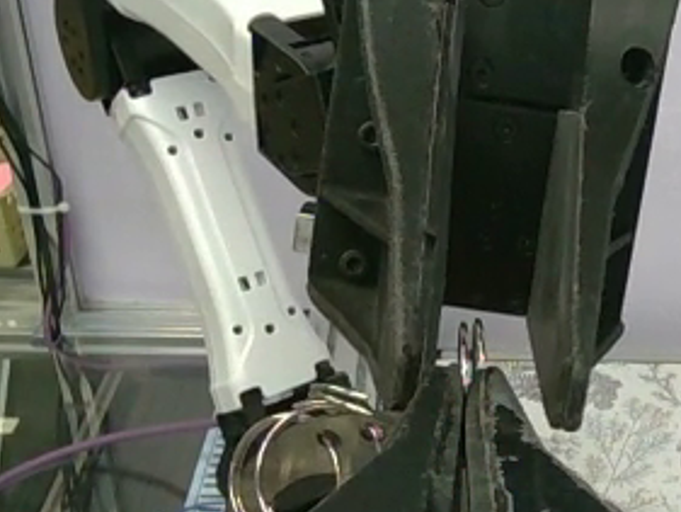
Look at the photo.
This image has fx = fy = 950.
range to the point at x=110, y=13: 53.3 centimeters
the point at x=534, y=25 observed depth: 20.8 centimeters
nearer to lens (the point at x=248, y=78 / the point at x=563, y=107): the point at x=563, y=107
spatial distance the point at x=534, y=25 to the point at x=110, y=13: 37.4 centimeters
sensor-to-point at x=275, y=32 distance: 37.1 centimeters
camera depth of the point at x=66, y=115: 82.9 centimeters
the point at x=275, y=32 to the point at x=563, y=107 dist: 18.6 centimeters
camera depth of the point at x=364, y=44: 19.9 centimeters
